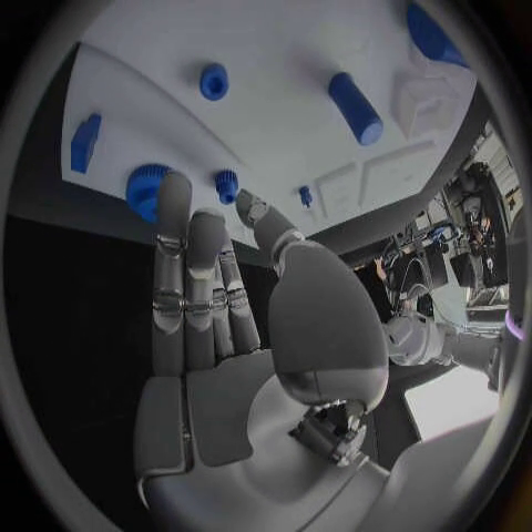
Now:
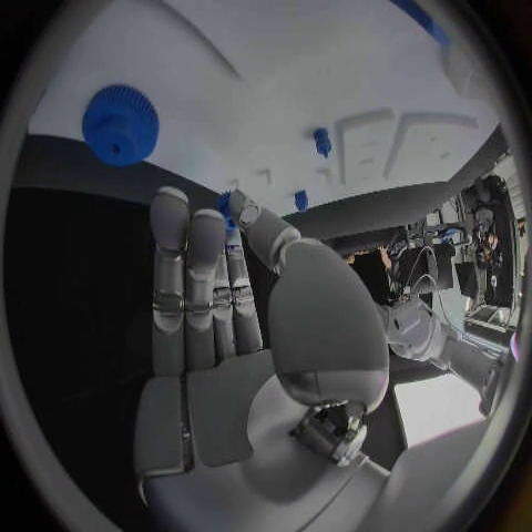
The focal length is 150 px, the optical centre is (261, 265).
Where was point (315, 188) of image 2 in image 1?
[304, 225]
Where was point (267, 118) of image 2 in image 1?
[265, 186]
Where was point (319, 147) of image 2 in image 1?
[303, 200]
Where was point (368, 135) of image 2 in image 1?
[339, 184]
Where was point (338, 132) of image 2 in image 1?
[316, 186]
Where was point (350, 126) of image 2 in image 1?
[323, 182]
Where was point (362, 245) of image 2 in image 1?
[357, 261]
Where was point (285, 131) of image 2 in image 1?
[278, 192]
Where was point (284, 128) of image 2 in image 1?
[277, 190]
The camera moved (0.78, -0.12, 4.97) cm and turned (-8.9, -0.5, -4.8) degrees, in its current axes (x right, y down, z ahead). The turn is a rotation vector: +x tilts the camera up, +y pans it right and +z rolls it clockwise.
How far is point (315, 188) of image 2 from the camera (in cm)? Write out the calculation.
In image 1: (304, 225)
Lens distortion: too large to triangulate
Estimated depth ≈ 21.1 cm
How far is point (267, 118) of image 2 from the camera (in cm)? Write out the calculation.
In image 1: (265, 186)
Lens distortion: too large to triangulate
Estimated depth ≈ 9.6 cm
